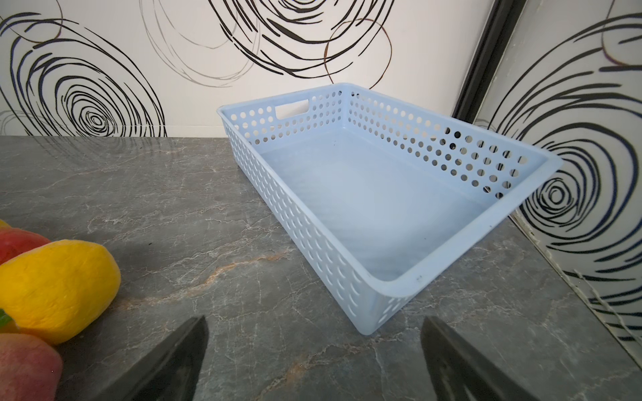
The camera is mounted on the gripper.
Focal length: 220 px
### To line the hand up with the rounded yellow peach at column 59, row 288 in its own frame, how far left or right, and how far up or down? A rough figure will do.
The sideways and vertical offset from the gripper's axis to the rounded yellow peach at column 59, row 288 is 0.17 meters left and 0.03 meters down.

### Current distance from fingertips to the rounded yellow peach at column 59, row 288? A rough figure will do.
About 0.18 meters from the rounded yellow peach at column 59, row 288.

